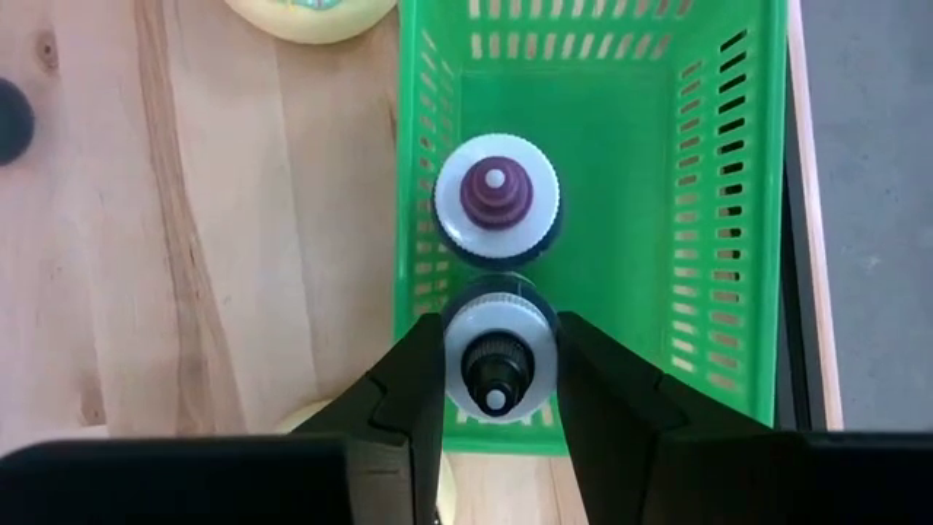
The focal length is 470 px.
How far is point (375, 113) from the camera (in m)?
0.197
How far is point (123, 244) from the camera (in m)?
0.193
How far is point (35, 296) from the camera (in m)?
0.192
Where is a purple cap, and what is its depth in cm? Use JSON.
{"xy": [497, 191], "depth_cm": 10.4}
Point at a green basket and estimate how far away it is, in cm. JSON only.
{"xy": [636, 82], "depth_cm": 20.0}
